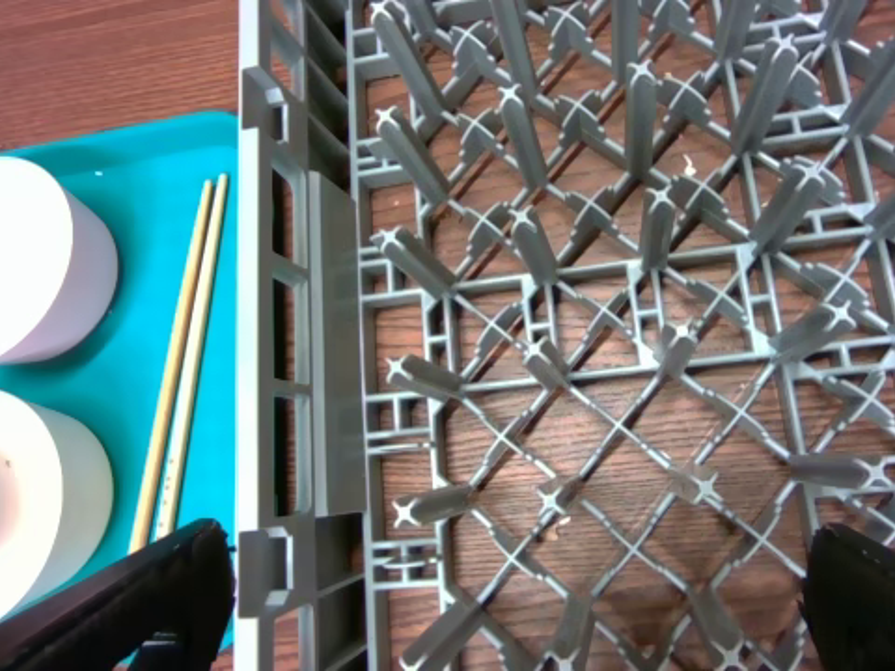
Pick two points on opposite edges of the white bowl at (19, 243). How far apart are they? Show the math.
True size ≈ 11.1 cm
Edges: (21, 159), (21, 360)
Size in pixels = 360 − 159 = 201 px
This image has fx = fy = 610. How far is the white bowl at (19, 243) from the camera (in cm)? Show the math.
Distance = focal length × true size ÷ size in pixels = 610 × 11.1 ÷ 201 = 33.7 cm
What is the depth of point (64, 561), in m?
0.30
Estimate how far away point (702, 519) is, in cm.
27.9
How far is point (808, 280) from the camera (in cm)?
27.9
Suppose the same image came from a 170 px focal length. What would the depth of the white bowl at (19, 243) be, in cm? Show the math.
Distance = focal length × true size ÷ size in pixels = 170 × 11.1 ÷ 201 = 9.4 cm
